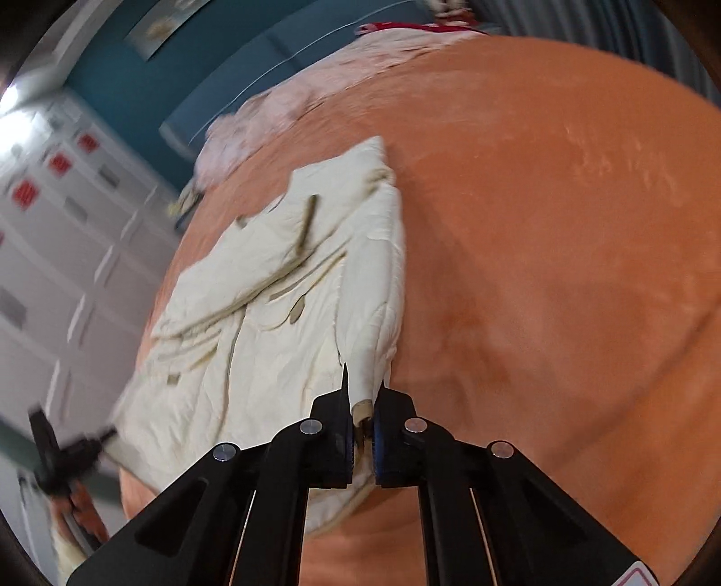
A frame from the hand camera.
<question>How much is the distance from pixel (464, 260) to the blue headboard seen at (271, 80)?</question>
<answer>177.3cm</answer>
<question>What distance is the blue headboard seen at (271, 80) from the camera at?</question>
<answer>123.7cm</answer>
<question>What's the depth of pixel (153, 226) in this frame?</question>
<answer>150.7cm</answer>
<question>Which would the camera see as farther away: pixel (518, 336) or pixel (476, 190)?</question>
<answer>Pixel (476, 190)</answer>
